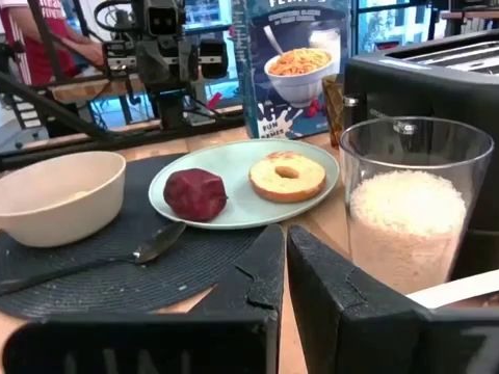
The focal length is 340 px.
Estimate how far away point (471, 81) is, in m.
0.220
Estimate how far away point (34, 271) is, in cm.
33.8
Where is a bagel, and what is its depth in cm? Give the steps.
Position in the image: (286, 176)
Edge pixels: (250, 177), (325, 177)
Apparent size = 325 - 250 = 75 px
Real size ~ 9.1 cm
Distance from the camera = focal length * real size / apparent size = 340 * 9.1 / 75 = 41.3 cm
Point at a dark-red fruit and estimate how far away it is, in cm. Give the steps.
Position in the image: (193, 192)
Edge pixels: (163, 194), (226, 194)
Apparent size = 226 - 163 = 63 px
Real size ~ 7.1 cm
Distance from the camera = focal length * real size / apparent size = 340 * 7.1 / 63 = 38.3 cm
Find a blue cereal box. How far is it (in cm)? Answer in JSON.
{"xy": [291, 31], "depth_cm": 55.6}
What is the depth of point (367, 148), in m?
0.239
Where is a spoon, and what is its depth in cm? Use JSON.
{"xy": [152, 248], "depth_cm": 34.5}
